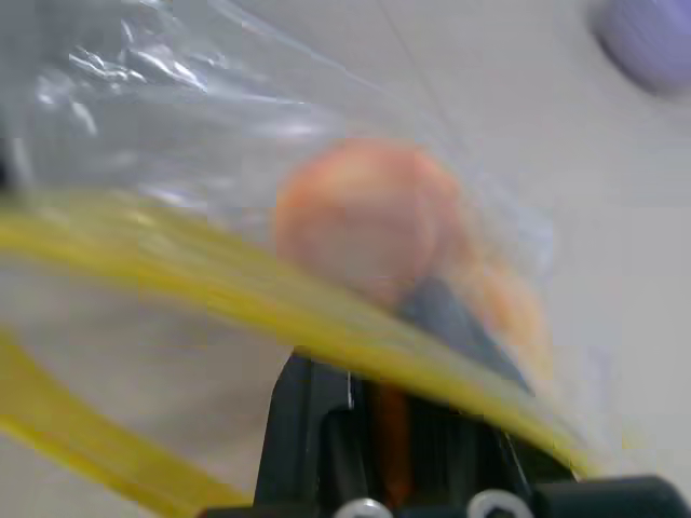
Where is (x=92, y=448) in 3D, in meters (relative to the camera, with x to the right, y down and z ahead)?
(-0.059, 0.046, 0.101)

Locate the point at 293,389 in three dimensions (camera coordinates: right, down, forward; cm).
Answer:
(-0.7, 2.1, 6.9)

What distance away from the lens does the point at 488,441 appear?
0.203 feet

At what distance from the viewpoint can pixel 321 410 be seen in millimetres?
64

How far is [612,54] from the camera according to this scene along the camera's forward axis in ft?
1.120

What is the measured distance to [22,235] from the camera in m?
0.114

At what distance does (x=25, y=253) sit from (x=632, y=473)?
20.5cm

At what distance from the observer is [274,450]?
0.061 m

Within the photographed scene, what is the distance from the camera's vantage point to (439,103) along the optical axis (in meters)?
0.223

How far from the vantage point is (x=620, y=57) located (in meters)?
0.332

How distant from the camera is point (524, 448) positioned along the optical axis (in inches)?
2.44

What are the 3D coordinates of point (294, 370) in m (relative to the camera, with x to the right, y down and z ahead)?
(-0.008, 0.019, 0.072)

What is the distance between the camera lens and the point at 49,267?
115mm
